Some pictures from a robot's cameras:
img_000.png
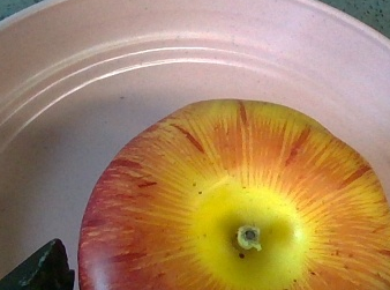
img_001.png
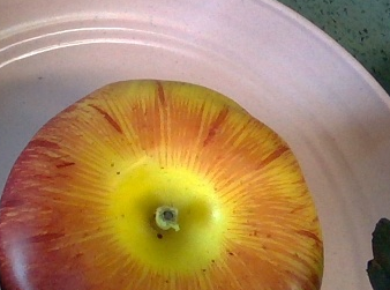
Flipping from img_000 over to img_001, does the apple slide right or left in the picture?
left
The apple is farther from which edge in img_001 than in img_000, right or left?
right
